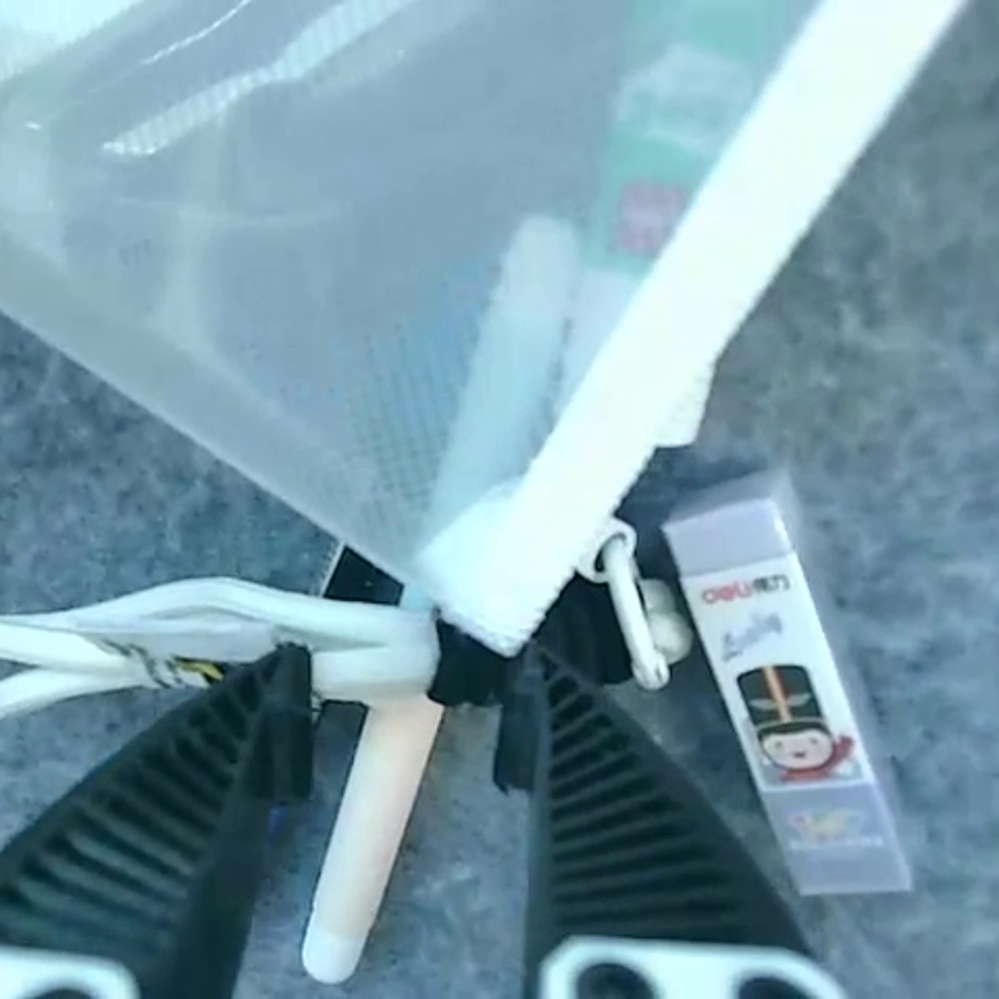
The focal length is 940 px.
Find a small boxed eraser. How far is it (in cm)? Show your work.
Position in the image: (796, 698)
Edges: (720, 488), (859, 891)
Span in the image = √((859 - 720)² + (891 - 488)²) = 426 px
Physical span ≈ 6.1 cm
Distance from the camera = focal length × physical span / span in the image = 940 × 6.1 / 426 = 13.5 cm
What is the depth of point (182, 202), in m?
0.153
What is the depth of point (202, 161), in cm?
15.0
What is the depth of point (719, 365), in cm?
13.6
